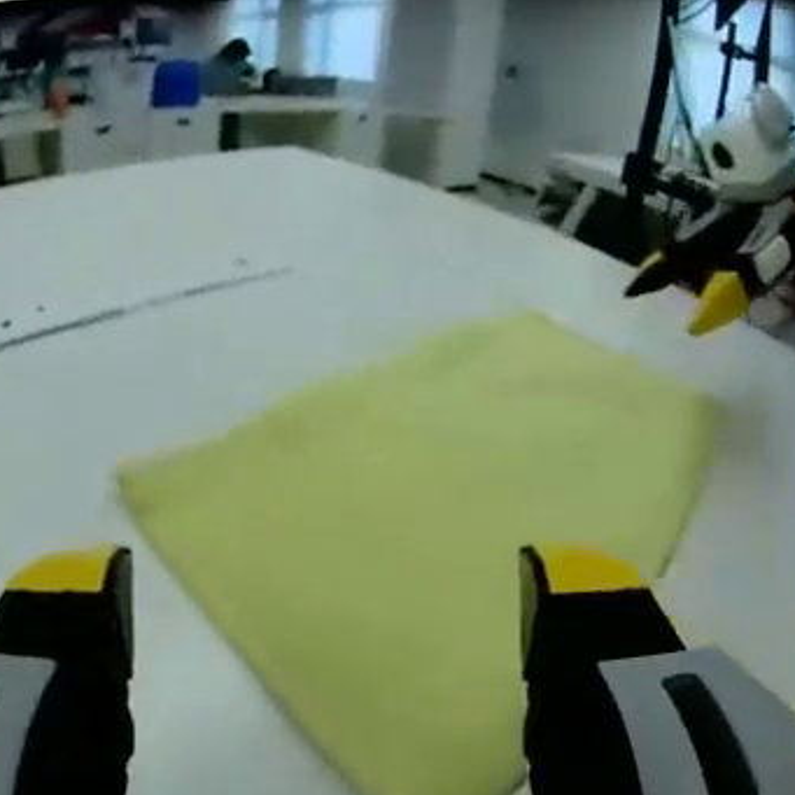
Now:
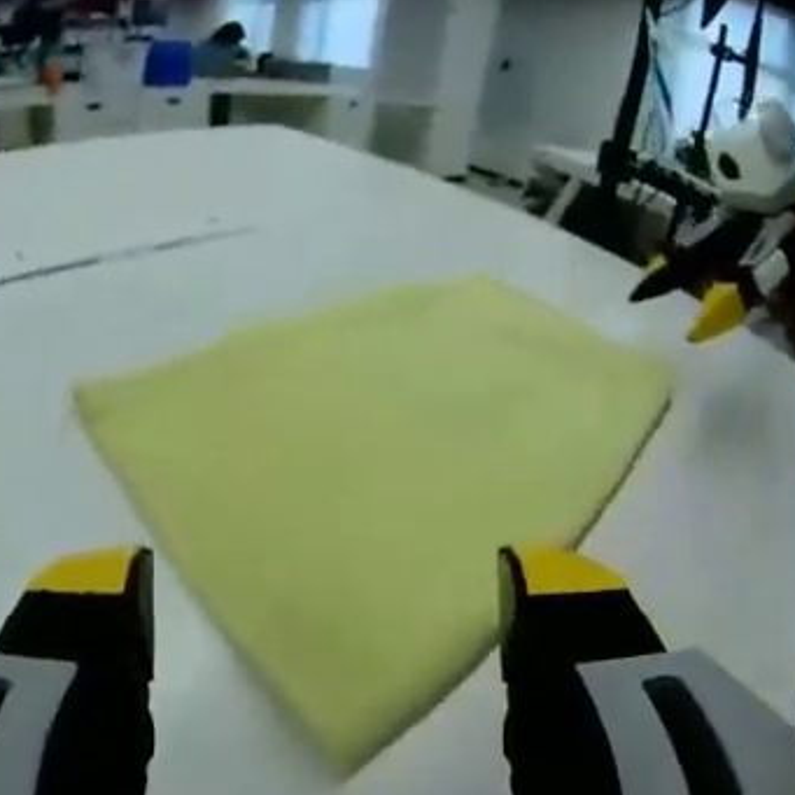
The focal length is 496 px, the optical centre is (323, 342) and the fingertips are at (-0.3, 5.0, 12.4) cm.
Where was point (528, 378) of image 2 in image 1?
[583, 428]
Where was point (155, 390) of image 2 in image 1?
[201, 468]
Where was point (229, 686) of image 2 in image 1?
[277, 745]
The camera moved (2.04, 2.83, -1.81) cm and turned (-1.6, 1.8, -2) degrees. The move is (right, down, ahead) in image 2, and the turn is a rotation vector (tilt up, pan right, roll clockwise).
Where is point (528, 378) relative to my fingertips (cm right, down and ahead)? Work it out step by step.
Match in image 1: (583, 428)
Lens distortion: too large to triangulate
Estimated depth ≈ 30.8 cm
Right of the camera ≈ 13.5 cm
Down from the camera ≈ 2.4 cm
From the fingertips = (right, down, depth) - fingertips = (13.5, 2.4, 30.8) - (-0.3, 5.0, 12.4) = (13.8, -2.6, 18.4) cm
Between the fingers? no
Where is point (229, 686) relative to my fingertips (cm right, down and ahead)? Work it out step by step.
Match in image 1: (277, 745)
Lens distortion: too large to triangulate
Estimated depth ≈ 13.2 cm
Right of the camera ≈ -3.1 cm
Down from the camera ≈ 11.3 cm
From the fingertips = (right, down, depth) - fingertips = (-3.1, 11.3, 13.2) - (-0.3, 5.0, 12.4) = (-2.8, 6.3, 0.8) cm
Between the fingers? no
